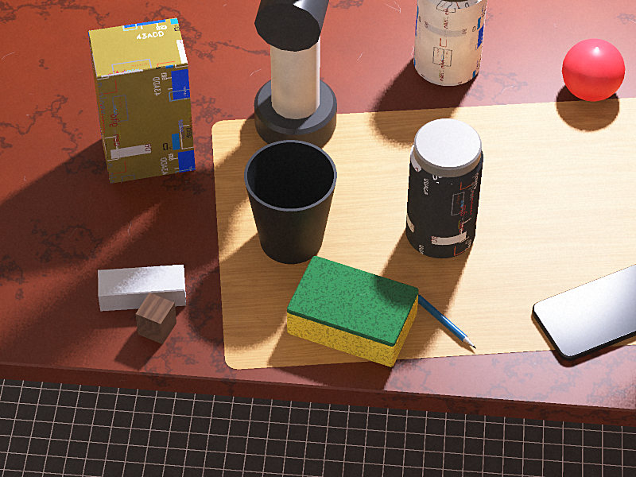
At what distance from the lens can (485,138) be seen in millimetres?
2051

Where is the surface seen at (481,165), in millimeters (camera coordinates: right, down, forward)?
(157, -70, 1867)

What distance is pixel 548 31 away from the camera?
214.9 cm

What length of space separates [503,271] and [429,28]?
0.28 metres

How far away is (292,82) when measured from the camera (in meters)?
1.98

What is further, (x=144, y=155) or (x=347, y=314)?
(x=144, y=155)

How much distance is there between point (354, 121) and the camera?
2066 mm

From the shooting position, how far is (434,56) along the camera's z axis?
206.1cm

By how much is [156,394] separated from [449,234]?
0.87 meters

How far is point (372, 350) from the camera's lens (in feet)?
6.10

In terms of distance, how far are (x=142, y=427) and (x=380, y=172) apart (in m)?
0.77

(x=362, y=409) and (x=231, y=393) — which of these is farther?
(x=362, y=409)

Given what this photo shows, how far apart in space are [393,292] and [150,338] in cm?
24.1

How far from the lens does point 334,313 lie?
1859 mm

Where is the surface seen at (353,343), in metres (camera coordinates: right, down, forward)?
(0.034, 0.100, 1.861)

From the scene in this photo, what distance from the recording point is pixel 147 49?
190.7 centimetres

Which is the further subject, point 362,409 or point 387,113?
point 362,409
